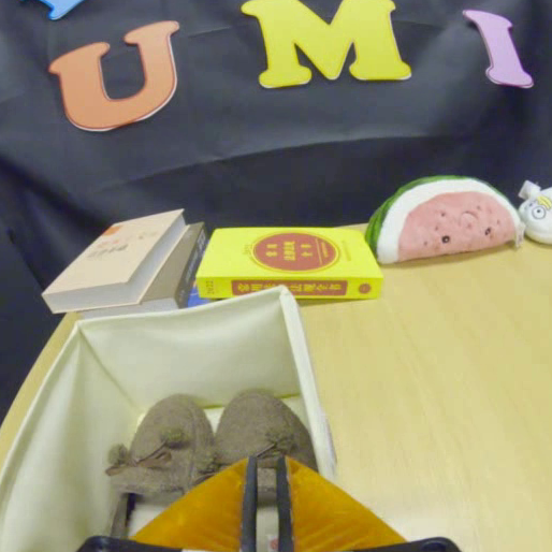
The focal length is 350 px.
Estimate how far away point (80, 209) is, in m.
0.725
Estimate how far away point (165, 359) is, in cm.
28.0
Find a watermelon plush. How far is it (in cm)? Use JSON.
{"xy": [446, 220], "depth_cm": 50.3}
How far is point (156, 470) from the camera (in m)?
0.217
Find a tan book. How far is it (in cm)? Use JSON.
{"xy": [118, 263], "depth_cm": 45.6}
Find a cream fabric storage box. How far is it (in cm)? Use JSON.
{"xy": [75, 434], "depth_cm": 21.4}
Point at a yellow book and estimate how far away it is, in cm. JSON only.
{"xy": [296, 263], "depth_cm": 49.7}
